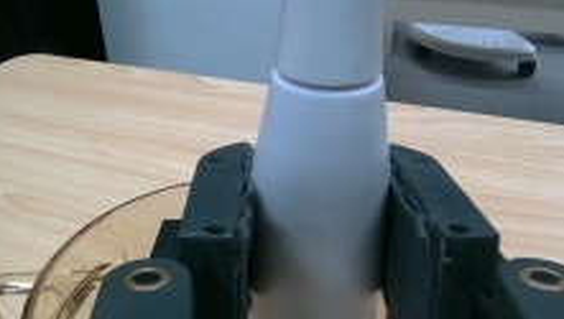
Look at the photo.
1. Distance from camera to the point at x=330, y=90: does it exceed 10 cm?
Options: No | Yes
No
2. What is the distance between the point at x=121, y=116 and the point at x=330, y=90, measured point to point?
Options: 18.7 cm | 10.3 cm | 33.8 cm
33.8 cm
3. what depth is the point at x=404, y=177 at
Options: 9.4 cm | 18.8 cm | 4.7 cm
9.4 cm
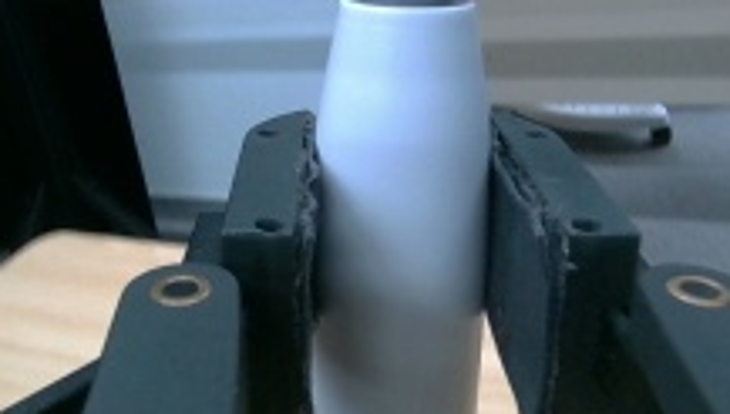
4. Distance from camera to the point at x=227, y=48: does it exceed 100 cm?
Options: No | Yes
Yes
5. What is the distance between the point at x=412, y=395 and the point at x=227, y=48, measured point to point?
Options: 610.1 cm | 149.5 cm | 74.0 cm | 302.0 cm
149.5 cm
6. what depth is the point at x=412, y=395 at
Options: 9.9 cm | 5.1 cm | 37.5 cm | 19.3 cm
9.9 cm
